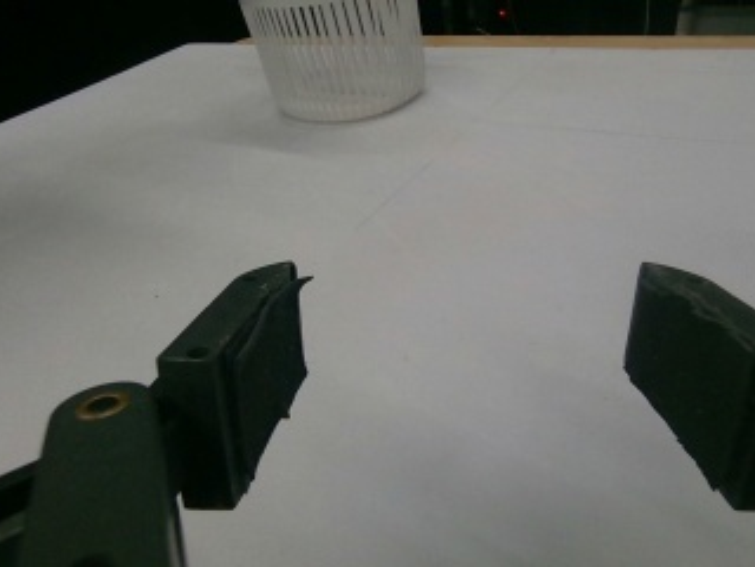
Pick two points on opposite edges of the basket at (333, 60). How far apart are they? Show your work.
Physical size ≈ 11.6 cm
Edge pixels: (263, 61), (423, 61)
Apparent size = 423 - 263 = 160 px
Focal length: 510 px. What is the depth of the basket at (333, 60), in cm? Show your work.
Distance = focal length × physical size / apparent size = 510 × 11.6 / 160 = 37.0 cm
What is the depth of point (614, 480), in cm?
14.4
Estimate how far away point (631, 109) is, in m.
0.32
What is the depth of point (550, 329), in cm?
19.1
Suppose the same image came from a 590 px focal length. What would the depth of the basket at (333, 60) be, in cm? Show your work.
Distance = focal length × physical size / apparent size = 590 × 11.6 / 160 = 42.8 cm
